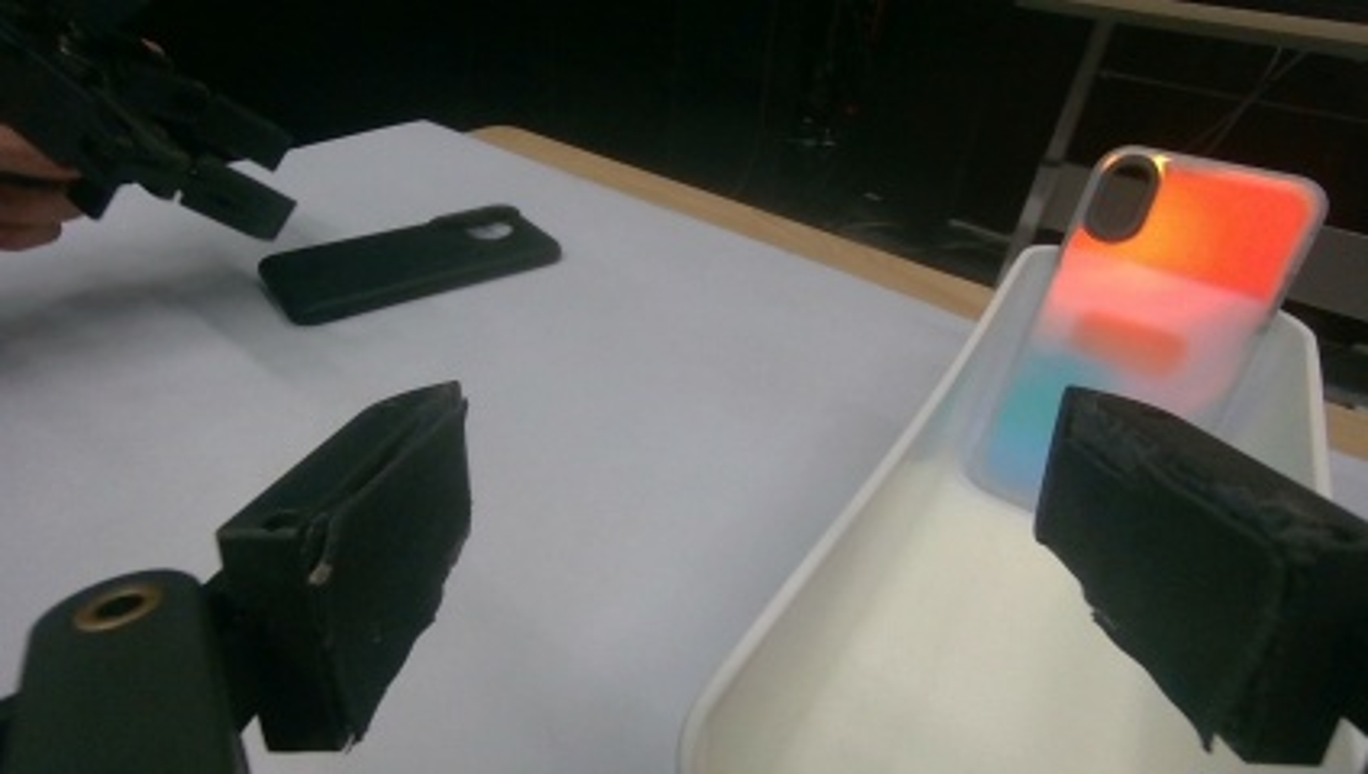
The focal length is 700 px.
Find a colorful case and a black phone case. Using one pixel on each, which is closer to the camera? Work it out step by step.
Colorful case: at (1195, 227), depth: about 25.7 cm
Black phone case: at (343, 278), depth: about 39.0 cm
Compare the depths: 25.7 < 39.0
Closer: colorful case
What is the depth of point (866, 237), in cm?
203.3
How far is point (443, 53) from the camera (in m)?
1.412
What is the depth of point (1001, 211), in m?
2.035
